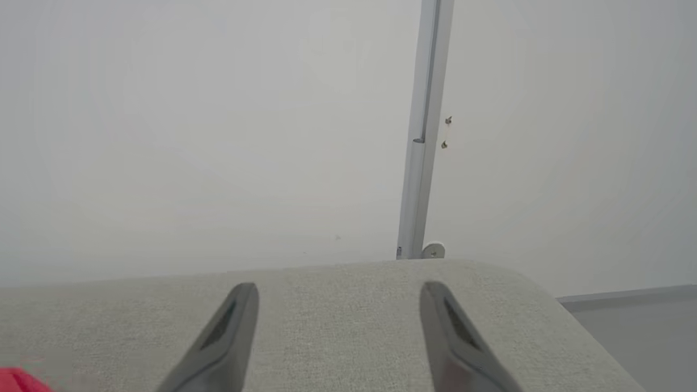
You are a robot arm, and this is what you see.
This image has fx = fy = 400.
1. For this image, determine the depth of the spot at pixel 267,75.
About 0.522 metres.
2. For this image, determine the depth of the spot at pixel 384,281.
About 0.447 metres.
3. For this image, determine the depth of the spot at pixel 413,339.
About 0.357 metres.
